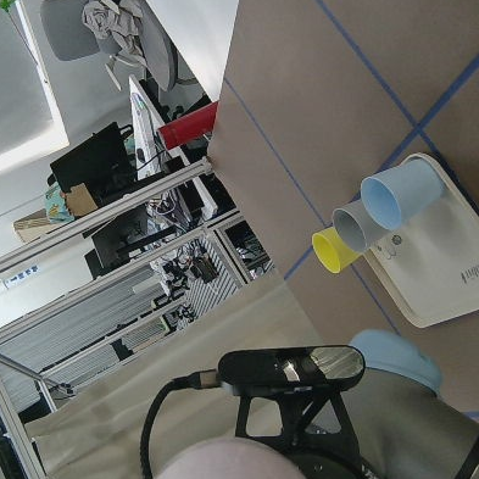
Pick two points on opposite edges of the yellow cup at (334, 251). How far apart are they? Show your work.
True size ≈ 8.1 cm
Endpoints: (315, 233), (348, 265)
Apparent size = √((348 − 315)² + (265 − 233)²) = 46 px
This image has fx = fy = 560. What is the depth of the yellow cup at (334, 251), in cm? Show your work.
Distance = focal length × true size ÷ apparent size = 560 × 8.1 ÷ 46 = 98.6 cm
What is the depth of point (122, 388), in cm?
193.0
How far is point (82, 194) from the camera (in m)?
2.369
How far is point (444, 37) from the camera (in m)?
0.622
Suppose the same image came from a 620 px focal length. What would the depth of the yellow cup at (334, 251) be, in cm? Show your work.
Distance = focal length × true size ÷ apparent size = 620 × 8.1 ÷ 46 = 109.2 cm
